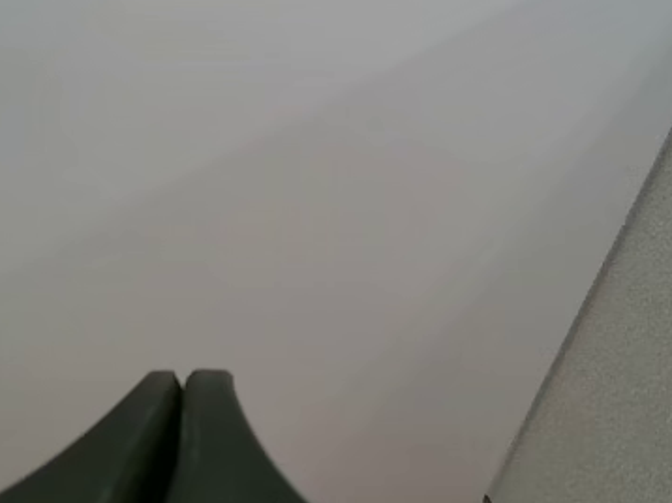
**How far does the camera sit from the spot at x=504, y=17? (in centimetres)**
44.0 centimetres

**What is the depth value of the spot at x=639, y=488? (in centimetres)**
55.7 centimetres

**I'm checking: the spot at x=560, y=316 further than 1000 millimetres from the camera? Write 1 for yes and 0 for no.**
0

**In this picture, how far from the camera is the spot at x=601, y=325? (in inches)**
23.4 inches

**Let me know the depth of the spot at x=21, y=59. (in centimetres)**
37.6 centimetres

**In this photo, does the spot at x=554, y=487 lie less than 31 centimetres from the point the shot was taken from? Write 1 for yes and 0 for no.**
0

